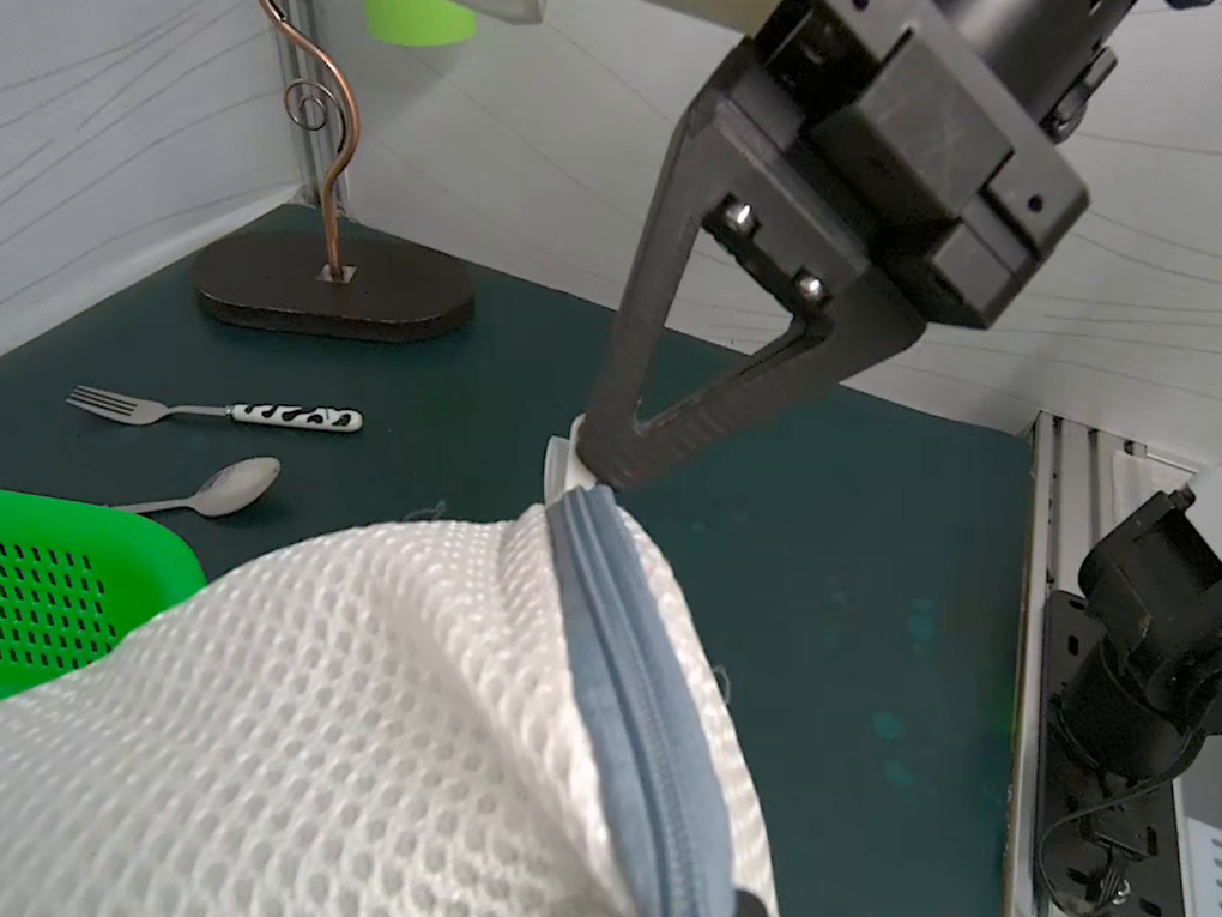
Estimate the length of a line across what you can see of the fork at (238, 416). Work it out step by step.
Real span ≈ 18.7 cm
Edge pixels: (67, 402), (359, 427)
Apparent span = √((359 − 67)² + (427 − 402)²) = 293 px
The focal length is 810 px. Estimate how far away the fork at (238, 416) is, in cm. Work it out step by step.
Depth = focal length × real span ÷ apparent span = 810 × 18.7 ÷ 293 = 51.7 cm
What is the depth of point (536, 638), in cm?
10.0
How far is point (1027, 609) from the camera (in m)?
0.528
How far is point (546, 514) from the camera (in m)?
0.111
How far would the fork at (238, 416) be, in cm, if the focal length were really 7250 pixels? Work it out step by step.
Depth = focal length × real span ÷ apparent span = 7250 × 18.7 ÷ 293 = 462.7 cm
